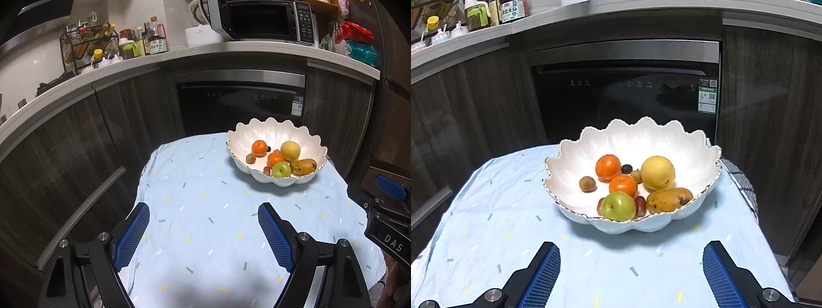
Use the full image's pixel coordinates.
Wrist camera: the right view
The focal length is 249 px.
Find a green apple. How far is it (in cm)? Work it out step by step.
Position in the image: (618, 206)
Opposite edges: (600, 203), (636, 209)
Size in pixels = √((636 − 600)² + (209 − 203)²) = 36 px
Physical size ≈ 4.9 cm
Depth = focal length × physical size / size in pixels = 249 × 4.9 / 36 = 33.9 cm
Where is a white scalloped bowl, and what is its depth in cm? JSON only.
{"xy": [633, 160], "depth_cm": 48.6}
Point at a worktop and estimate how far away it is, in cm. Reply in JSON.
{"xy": [611, 303], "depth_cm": 26.1}
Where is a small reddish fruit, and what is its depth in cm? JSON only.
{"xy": [641, 205], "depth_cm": 36.3}
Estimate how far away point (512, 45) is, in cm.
65.7
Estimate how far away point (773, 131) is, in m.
0.51
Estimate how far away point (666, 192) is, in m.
0.34
